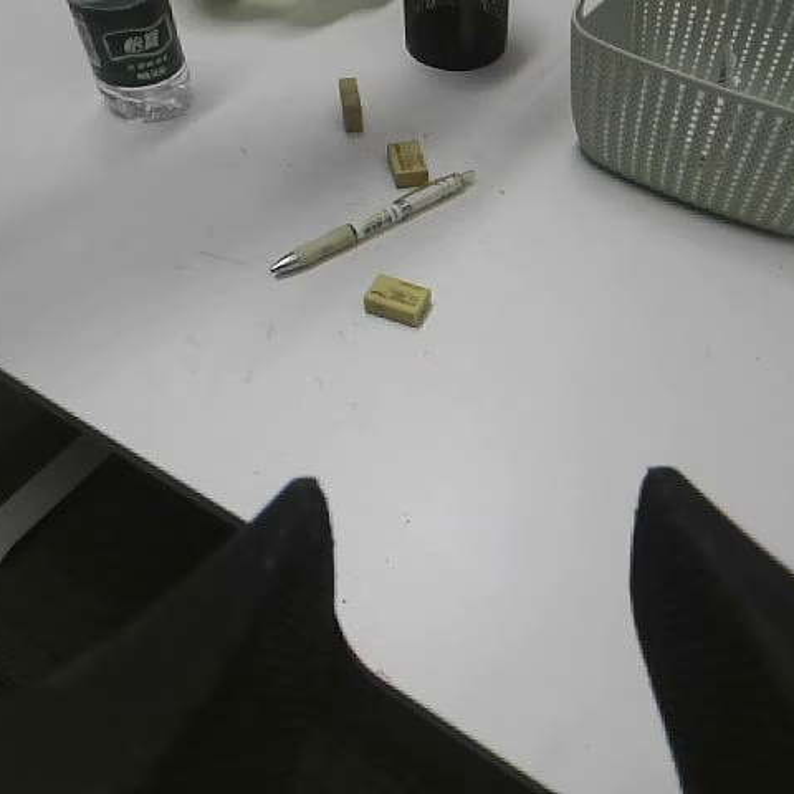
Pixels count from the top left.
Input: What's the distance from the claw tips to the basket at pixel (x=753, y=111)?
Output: approx 383 millimetres
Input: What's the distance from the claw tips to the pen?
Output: approx 377 millimetres
